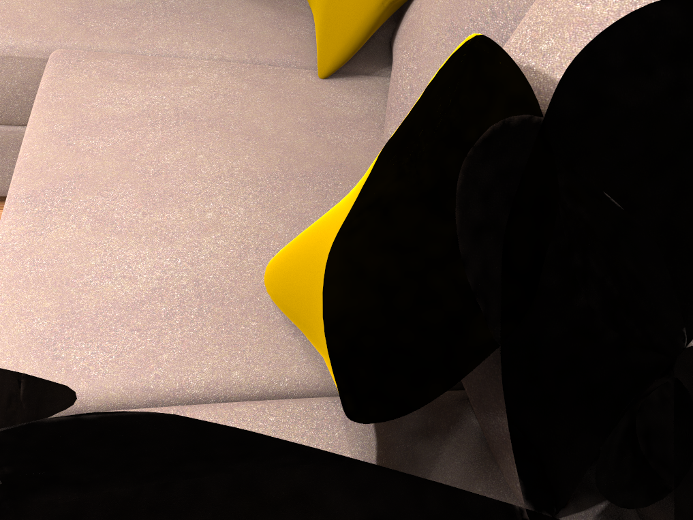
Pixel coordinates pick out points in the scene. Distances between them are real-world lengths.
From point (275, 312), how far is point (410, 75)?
70 centimetres

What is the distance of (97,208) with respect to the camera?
3.58 ft

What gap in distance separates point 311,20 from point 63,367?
4.17 feet

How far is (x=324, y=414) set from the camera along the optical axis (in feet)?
3.00

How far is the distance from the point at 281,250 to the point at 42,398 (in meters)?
0.52

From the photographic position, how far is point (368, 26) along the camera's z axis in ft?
5.02

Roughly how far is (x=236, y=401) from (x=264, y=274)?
0.76 ft

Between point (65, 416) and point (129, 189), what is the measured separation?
1.45ft

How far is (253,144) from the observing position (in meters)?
1.29

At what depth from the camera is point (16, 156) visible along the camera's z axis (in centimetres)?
168

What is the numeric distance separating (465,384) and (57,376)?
616 millimetres

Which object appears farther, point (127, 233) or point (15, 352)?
point (127, 233)

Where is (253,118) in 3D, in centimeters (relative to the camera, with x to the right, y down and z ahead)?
(-21, -32, 137)

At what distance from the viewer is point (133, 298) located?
0.98m

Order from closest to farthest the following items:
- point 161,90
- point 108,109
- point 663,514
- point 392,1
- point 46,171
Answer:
point 663,514 → point 46,171 → point 108,109 → point 161,90 → point 392,1

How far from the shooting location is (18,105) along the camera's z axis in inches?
61.3

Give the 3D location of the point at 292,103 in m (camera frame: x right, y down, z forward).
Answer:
(-0.13, -0.38, 1.46)

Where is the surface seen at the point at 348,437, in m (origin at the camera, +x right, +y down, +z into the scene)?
(0.00, 0.26, 0.89)

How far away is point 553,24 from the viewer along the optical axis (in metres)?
0.92

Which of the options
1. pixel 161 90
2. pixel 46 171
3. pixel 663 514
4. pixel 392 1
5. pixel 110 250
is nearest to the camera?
pixel 663 514

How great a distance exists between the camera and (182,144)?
1245 millimetres

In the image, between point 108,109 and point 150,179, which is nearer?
point 150,179

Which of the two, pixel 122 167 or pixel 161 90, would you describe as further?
pixel 161 90
